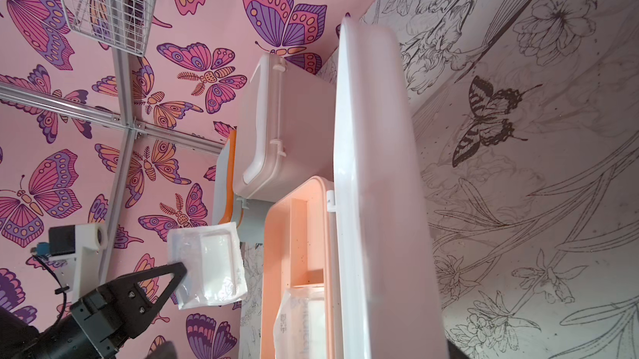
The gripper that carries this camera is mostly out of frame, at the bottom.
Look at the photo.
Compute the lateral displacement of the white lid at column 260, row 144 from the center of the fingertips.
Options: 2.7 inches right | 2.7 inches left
2.7 inches left

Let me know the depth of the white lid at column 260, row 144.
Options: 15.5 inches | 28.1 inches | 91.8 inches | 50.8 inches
15.5 inches

